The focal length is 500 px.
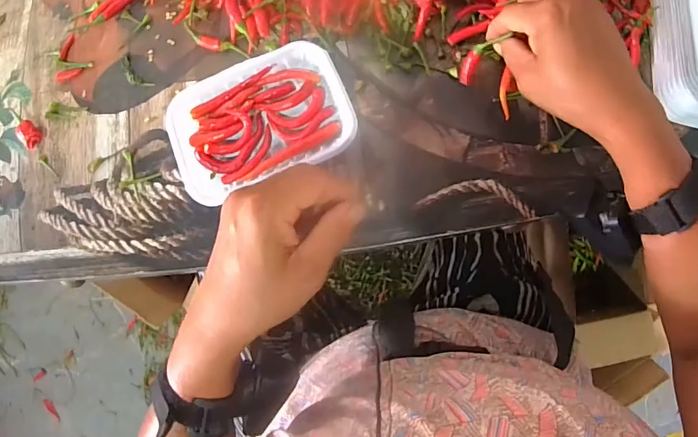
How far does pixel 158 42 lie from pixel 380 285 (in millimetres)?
783

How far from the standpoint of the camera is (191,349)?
28.1 cm

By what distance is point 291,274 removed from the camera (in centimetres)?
27.4

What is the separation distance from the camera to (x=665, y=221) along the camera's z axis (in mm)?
258

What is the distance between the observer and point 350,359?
1.339 feet

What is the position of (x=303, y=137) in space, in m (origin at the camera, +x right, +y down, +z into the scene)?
(-0.034, -0.059, 0.361)

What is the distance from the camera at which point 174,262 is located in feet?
1.207

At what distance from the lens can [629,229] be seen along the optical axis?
28.4cm

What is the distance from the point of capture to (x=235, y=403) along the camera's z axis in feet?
1.051

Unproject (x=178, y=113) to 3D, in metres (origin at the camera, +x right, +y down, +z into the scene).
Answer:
(-0.132, -0.079, 0.361)

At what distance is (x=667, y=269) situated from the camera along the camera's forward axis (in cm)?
27.1

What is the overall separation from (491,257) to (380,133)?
0.247 metres

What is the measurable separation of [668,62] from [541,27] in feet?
0.560

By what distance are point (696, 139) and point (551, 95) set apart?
22.0 cm

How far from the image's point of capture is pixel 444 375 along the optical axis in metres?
0.298

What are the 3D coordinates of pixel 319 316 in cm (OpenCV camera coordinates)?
(-3.4, 11.1, 54.9)
